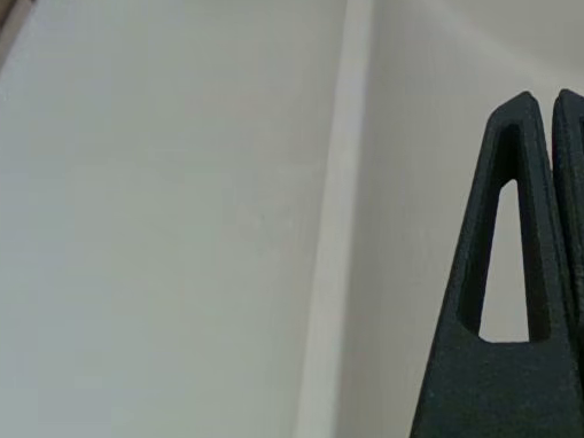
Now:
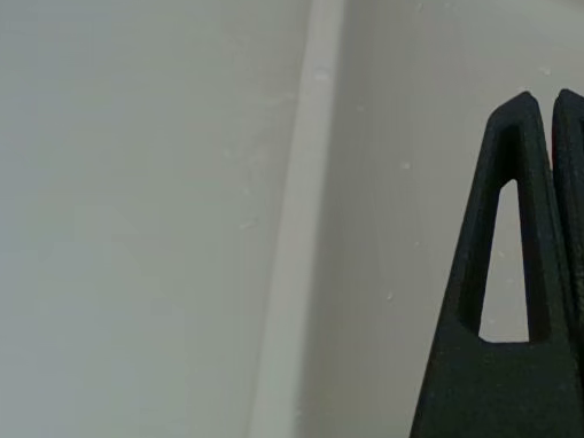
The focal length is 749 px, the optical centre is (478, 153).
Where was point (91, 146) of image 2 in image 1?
[133, 217]
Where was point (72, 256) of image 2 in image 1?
[117, 321]
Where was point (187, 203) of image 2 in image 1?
[222, 270]
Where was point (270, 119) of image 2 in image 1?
[296, 190]
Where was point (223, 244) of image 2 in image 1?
[255, 308]
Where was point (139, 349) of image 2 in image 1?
[180, 407]
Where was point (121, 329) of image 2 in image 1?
[162, 389]
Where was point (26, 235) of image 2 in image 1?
[75, 302]
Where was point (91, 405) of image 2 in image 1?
out of view
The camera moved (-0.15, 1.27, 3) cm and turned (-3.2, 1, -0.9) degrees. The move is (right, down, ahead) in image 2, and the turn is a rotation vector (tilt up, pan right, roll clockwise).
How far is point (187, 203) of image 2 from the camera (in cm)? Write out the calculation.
Match in image 1: (222, 270)
Lens distortion: small
Corrected for the turn = (222, 270) rotated by (3.2, -1, 0.9) degrees = (208, 224)
Disparity in x = 208 − 187 = 21 px
Pixels from centre = 208 − 478 = -270 px
Depth = (focal length × move right − pixels from centre × move ahead) / disparity = (749 × (-0.15) − (-270) × 3) / 21 = (-112.35 − (-810)) / 21 = 697.65 / 21 = 33.2 cm
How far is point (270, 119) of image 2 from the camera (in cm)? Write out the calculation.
Match in image 1: (296, 190)
Lens distortion: small
Corrected for the turn = (296, 190) rotated by (3.2, -1, 0.9) degrees = (282, 145)
Disparity in y = 145 − 119 = 26 px
Pixels from centre = 145 − 153 = -8 px
Depth = (focal length × move down − pixels from centre × move ahead) / disparity = (749 × 1.27 − (-8) × 3) / 26 = (951.23 − (-24)) / 26 = 975.23 / 26 = 37.5 cm
